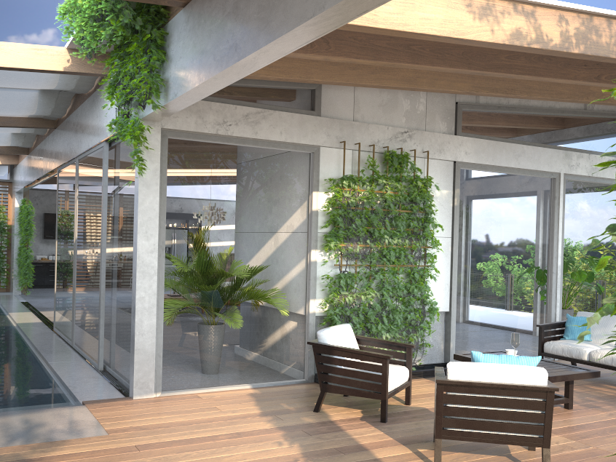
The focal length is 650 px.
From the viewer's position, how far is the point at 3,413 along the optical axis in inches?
219

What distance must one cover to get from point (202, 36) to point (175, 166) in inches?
77.2

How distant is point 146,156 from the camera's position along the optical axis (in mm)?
6268

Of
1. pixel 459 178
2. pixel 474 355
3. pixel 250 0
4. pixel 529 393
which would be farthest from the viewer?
pixel 459 178

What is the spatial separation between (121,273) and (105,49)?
8.02 ft

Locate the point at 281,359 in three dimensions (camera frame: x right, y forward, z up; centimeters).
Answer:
(-29, 705, -141)

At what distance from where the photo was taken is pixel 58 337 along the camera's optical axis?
10085 mm

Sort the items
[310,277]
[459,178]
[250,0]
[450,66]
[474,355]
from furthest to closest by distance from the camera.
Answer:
1. [459,178]
2. [310,277]
3. [450,66]
4. [474,355]
5. [250,0]

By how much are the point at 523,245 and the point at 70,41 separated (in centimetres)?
625

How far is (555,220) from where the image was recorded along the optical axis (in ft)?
30.0

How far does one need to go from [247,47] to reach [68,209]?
6.69 metres

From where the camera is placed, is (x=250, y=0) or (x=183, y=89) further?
(x=183, y=89)

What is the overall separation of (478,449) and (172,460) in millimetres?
2316

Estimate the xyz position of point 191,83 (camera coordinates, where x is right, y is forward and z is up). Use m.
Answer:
(-0.89, 4.95, 1.13)

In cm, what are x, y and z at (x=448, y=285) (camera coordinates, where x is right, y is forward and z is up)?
(178, 820, -69)

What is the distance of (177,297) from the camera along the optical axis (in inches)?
255

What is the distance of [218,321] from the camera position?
6682mm

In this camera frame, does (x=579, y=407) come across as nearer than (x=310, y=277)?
Yes

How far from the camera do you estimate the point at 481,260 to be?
27.9 ft

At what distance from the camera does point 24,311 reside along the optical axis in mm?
13346

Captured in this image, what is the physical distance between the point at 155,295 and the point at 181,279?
1.07 feet

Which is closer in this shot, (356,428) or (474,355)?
(474,355)

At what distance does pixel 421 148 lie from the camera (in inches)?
313
